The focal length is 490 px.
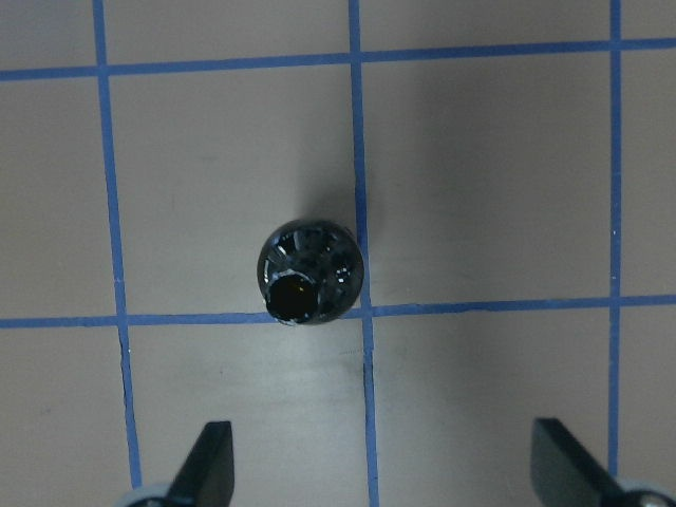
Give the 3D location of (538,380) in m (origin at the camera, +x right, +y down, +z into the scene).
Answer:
(0.193, 0.123, 0.480)

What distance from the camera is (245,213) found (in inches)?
18.45

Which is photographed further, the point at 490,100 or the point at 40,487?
the point at 40,487

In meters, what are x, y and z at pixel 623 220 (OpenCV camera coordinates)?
(0.268, -0.033, 0.463)

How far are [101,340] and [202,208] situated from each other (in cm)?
16.6

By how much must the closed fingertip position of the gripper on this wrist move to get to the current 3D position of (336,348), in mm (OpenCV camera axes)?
(-17, 33, 320)

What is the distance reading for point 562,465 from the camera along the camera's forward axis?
0.124 m

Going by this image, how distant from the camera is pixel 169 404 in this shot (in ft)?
1.603

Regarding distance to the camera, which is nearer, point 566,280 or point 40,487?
point 566,280

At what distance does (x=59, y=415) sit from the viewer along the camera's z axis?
0.492 meters

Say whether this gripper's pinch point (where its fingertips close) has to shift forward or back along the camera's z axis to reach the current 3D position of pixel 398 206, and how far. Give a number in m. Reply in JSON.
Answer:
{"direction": "forward", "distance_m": 0.305}

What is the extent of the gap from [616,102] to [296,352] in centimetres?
38.2

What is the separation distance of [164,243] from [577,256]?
39.6cm

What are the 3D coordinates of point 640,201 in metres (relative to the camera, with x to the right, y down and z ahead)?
(0.283, -0.051, 0.462)

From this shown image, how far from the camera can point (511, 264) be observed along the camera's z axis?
0.469m

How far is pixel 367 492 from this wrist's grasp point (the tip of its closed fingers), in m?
0.380

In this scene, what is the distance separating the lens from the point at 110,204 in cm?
47.1

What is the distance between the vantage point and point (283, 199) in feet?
1.531

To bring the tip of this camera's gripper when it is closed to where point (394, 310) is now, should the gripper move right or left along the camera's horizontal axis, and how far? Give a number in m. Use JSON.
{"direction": "right", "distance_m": 0.040}

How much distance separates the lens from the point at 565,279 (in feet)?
1.541

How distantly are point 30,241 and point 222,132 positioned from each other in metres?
0.217

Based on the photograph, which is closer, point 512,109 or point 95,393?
point 512,109

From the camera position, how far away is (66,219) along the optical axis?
1.551ft

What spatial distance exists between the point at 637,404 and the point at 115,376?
1.696ft

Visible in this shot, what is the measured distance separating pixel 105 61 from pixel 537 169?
0.417m
